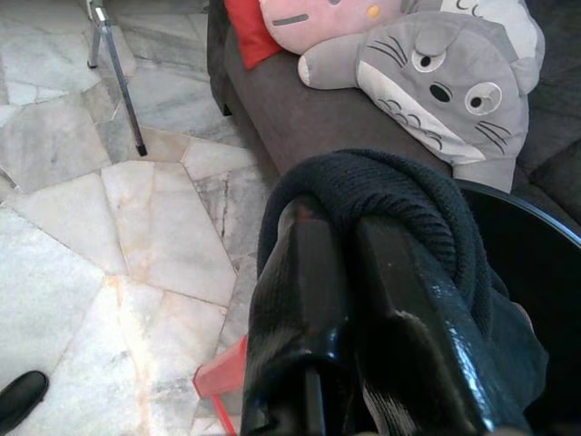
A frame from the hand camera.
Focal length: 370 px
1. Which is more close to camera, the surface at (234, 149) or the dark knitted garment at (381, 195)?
Checking the surface at (234, 149) against the dark knitted garment at (381, 195), the one with less depth is the dark knitted garment at (381, 195).
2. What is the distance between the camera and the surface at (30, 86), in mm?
The z-distance from the camera to the surface at (30, 86) is 1114 millimeters.
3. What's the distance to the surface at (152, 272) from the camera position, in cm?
In this image, the depth of the surface at (152, 272) is roughly 91.1 centimeters.
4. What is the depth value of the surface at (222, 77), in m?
Looking through the camera, the surface at (222, 77) is about 1.092 meters away.
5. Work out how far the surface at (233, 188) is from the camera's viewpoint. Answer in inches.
The surface at (233, 188) appears at a camera distance of 43.2 inches.
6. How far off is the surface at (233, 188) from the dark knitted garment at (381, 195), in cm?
Measured in 3D, the distance from the dark knitted garment at (381, 195) to the surface at (233, 188) is 104.0 centimeters.
